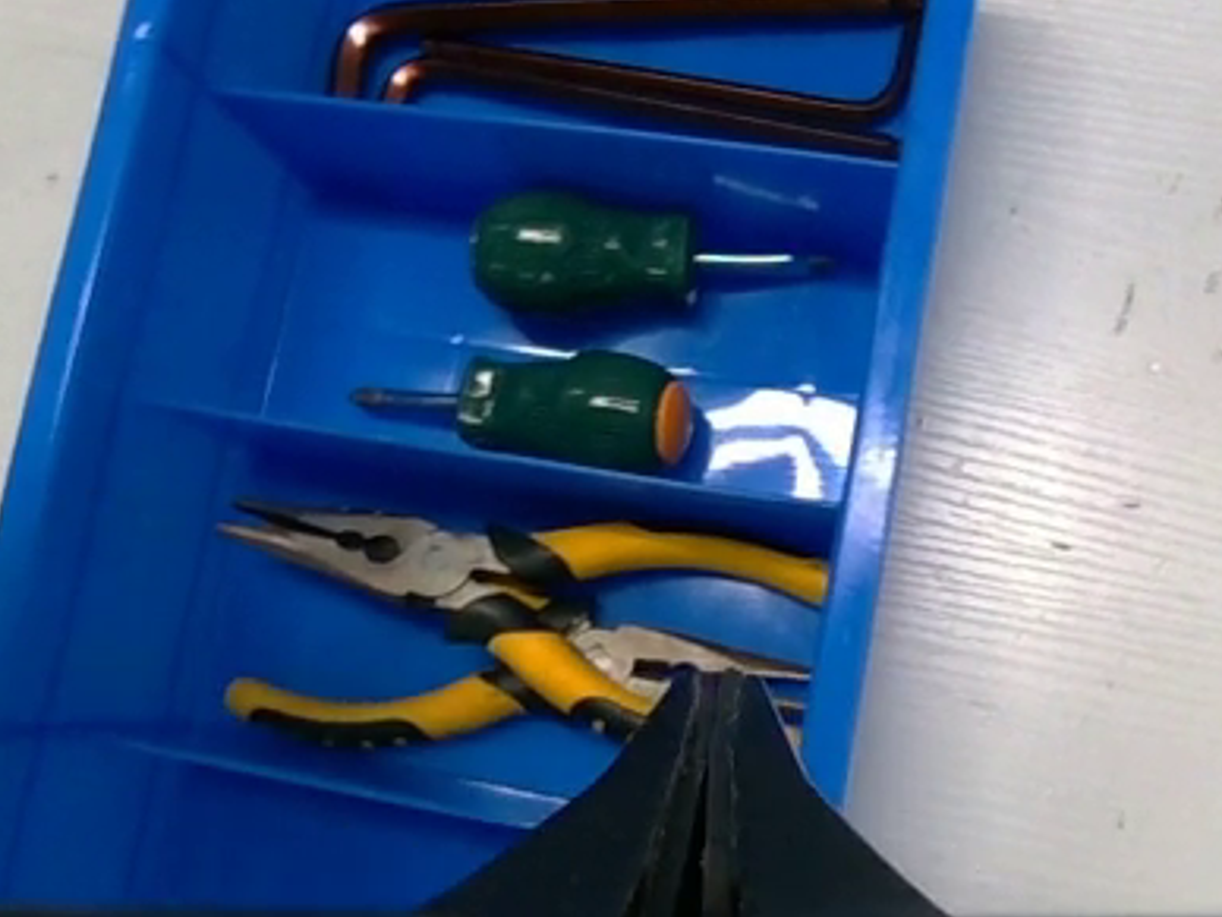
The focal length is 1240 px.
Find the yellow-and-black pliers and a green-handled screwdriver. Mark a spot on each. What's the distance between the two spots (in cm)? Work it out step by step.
Yellow-and-black pliers: pixel (502, 590), depth ≈ 32.0 cm
Green-handled screwdriver: pixel (552, 253), depth ≈ 32.3 cm
Gap in the image plane ≈ 8.9 cm
Depth gap = 32.3 − 32.0 = 0.3 cm
Distance = √(gap in the image plane² + depth gap²) = √(8.9² + 0.3²) = 8.9 cm
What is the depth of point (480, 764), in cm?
33.6
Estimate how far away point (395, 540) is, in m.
0.322
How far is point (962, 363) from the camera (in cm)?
34.1
